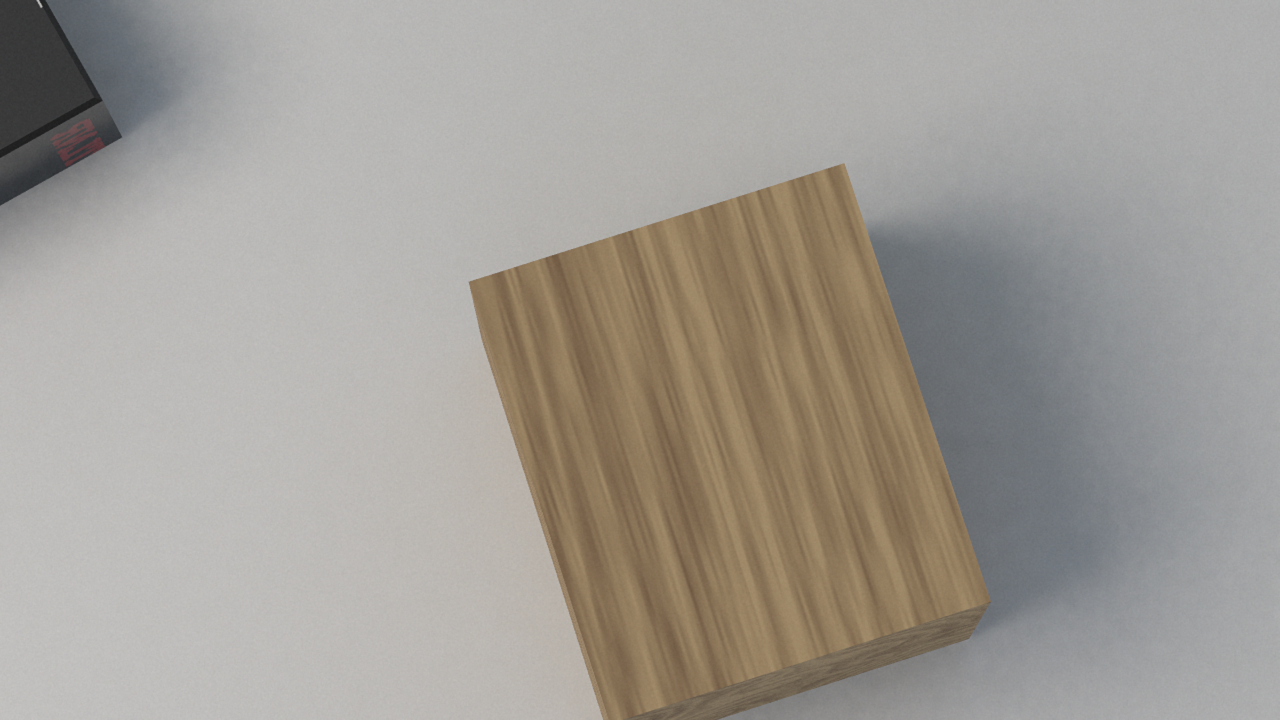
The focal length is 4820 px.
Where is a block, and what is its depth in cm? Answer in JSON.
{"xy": [730, 454], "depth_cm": 61.7}
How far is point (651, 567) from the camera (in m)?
0.615
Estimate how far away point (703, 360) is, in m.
0.619
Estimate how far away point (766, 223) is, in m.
0.622
